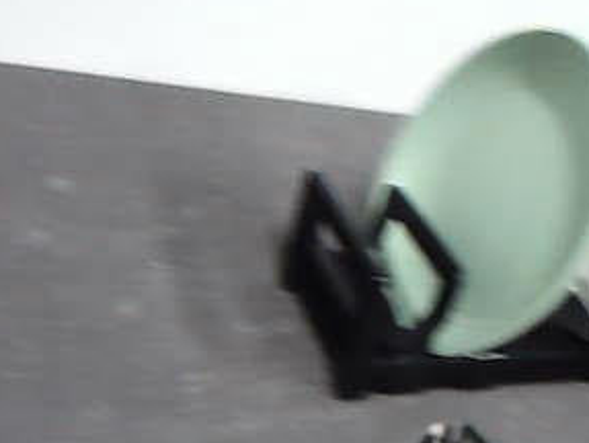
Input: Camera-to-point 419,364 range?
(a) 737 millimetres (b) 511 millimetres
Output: (b)
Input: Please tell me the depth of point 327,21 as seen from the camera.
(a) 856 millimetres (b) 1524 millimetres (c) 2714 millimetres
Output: (a)
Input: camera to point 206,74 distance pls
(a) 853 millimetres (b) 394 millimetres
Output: (a)
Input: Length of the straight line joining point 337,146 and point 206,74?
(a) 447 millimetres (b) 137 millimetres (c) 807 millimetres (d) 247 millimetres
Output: (b)
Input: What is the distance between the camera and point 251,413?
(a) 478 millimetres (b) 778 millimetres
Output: (a)
